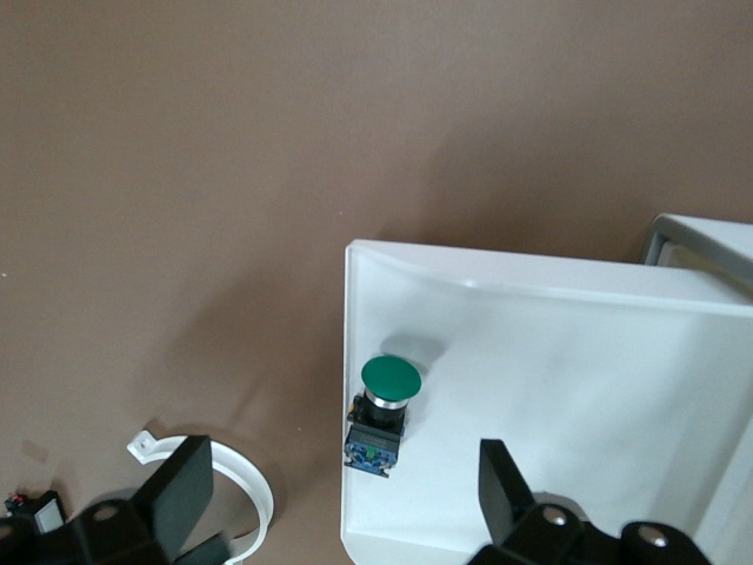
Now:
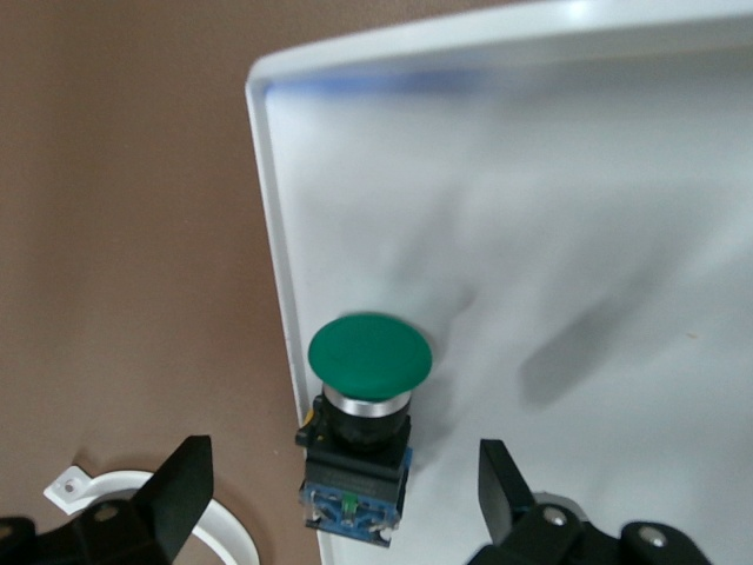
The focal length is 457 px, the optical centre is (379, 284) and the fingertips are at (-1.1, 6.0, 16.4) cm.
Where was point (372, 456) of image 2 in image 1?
[387, 428]
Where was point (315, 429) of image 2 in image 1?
[356, 412]
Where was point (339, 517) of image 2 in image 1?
[363, 460]
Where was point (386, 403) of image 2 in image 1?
[397, 402]
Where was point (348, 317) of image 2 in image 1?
[382, 357]
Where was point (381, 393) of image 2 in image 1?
[395, 397]
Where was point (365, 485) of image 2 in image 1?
[381, 443]
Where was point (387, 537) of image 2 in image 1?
[388, 472]
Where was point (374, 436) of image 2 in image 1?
[389, 418]
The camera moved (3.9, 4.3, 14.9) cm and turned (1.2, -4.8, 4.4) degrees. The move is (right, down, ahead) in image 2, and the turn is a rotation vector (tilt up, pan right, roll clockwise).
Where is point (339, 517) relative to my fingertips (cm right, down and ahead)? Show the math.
Same point in image 1: (363, 460)
Lens distortion: small
Corrected for the turn = (363, 460) rotated by (-1.2, 4.8, -4.4) degrees = (415, 471)
Shift in x = 415 − 339 = 76 px
Pixels from centre = 415 − 379 = 36 px
Depth = (focal length × move right − pixels from centre × move ahead) / shift = (457 × 3.9 − 36 × 14.9) / 76 = (1782.3 − 536.4) / 76 = 1245.9 / 76 = 16.4 cm
Right of the camera = (x − centre x) × depth / focal length = (339 − 379) × 16.4 / 457 = -1.4 cm
Down from the camera = (y − centre y) × depth / focal length = (517 − 284) × 16.4 / 457 = 8.4 cm
Offset = (right, down, depth) − fingertips = (-1.4, 8.4, 16.4) − (-1.1, 6.0, 16.4) = (-0.3, 2.4, 0.0) cm
Is that point where the fingertips would close? no
